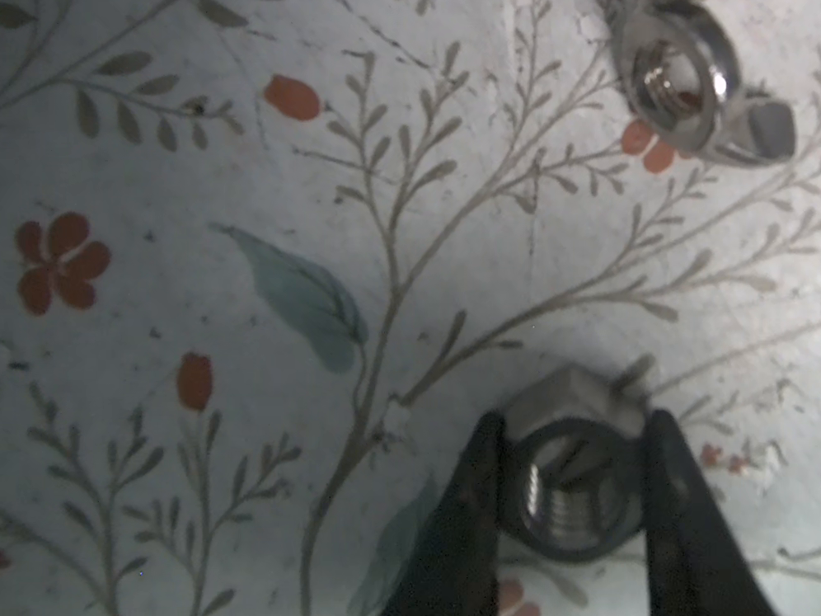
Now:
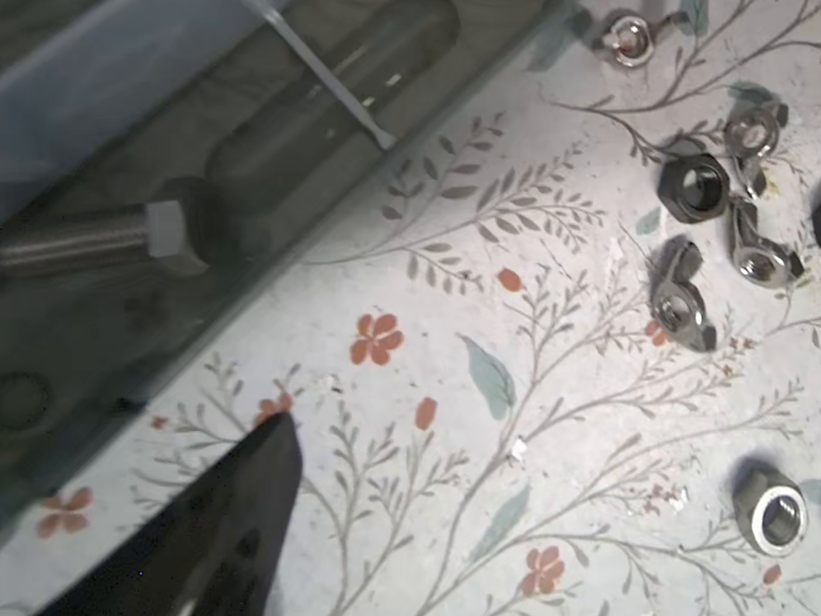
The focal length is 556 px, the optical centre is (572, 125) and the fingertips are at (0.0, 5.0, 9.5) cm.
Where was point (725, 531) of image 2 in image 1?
out of view
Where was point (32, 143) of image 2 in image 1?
out of view
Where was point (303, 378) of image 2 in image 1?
out of view
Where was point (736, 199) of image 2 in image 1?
out of view
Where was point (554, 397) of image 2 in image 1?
[447, 313]
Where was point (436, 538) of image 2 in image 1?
[278, 588]
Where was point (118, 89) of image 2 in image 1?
out of view
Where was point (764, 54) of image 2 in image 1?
out of view
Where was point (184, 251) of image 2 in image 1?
out of view
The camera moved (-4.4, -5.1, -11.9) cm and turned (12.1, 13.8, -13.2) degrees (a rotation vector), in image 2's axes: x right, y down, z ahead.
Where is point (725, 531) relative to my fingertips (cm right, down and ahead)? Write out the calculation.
Same point in image 1: out of view, so can't triangulate
Depth ~ 21.0 cm
Right of the camera ~ 5.8 cm
Down from the camera ~ 14.4 cm
Offset = (right, down, depth) - fingertips = (5.8, 14.4, 21.0) - (0.0, 5.0, 9.5) = (5.8, 9.4, 11.5) cm
Is that point where the fingertips would close? no
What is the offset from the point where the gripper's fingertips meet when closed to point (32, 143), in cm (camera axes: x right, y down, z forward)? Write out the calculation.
Same point in image 1: out of view, so can't triangulate
Depth ~ 13.8 cm
Right of the camera = (x - centre x) * depth / focal length = (32 - 572) * 13.8 / 556 = -13.4 cm
Down from the camera = (y - centre y) * depth / focal length = (143 - 125) * 13.8 / 556 = 0.4 cm
Offset = (right, down, depth) - fingertips = (-13.4, 0.4, 13.8) - (0.0, 5.0, 9.5) = (-13.4, -4.6, 4.3) cm
Is that point where the fingertips would close? no
